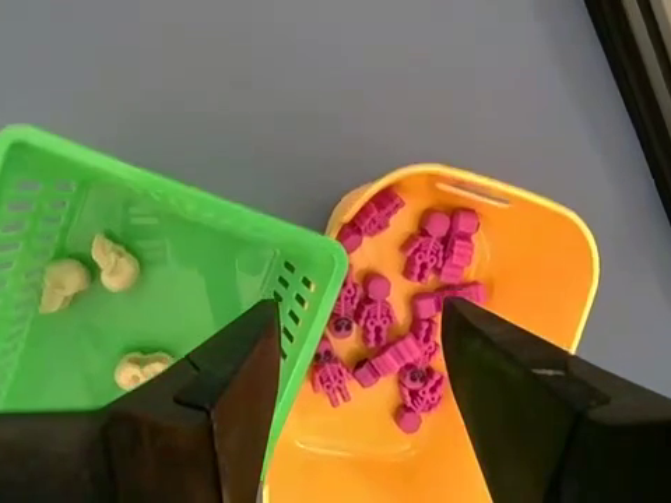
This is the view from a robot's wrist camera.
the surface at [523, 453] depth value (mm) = 75
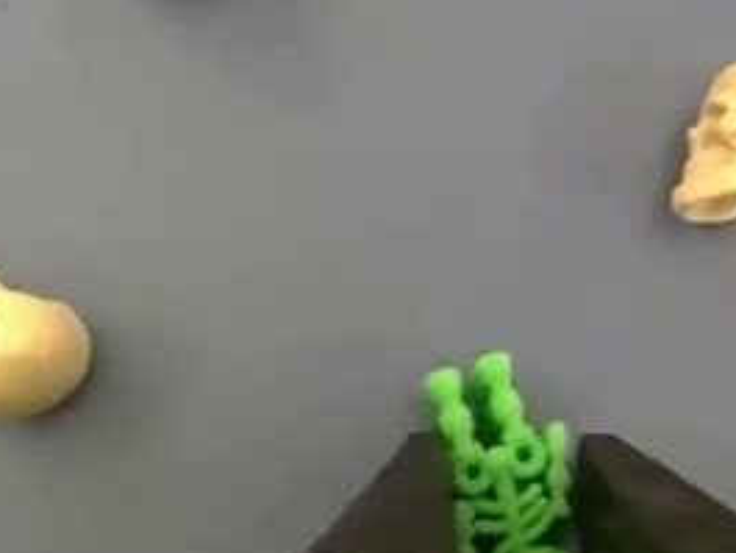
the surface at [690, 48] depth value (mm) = 125
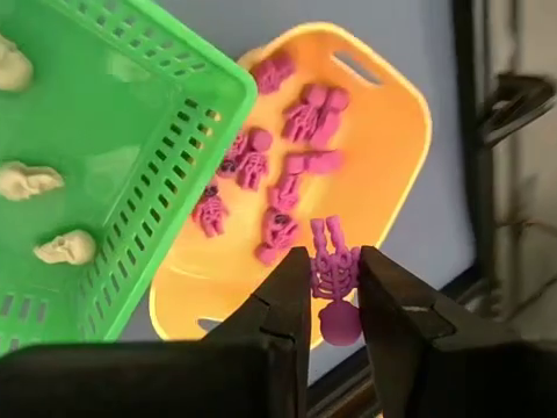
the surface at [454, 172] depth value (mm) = 297
